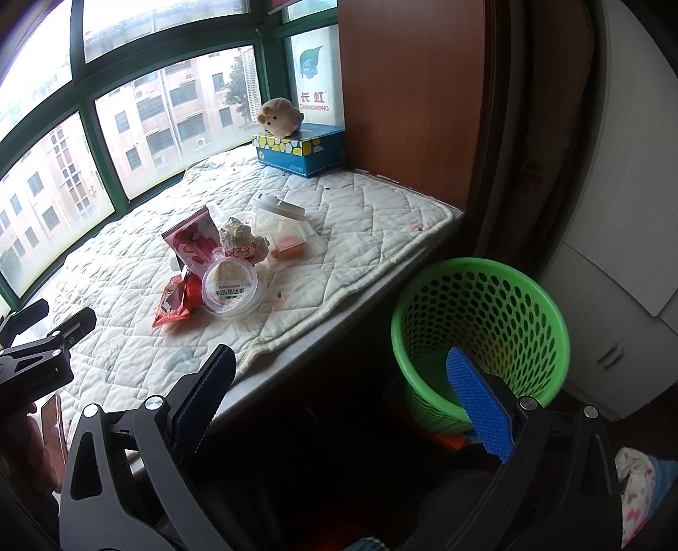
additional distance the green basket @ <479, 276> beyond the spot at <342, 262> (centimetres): 5.6
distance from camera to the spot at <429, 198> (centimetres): 45.9
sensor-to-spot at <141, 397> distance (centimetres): 21.5
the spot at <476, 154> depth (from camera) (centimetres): 34.0
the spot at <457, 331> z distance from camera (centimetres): 48.5
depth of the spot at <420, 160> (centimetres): 42.9
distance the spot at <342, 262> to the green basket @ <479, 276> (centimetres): 24.1
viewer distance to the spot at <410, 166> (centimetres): 45.4
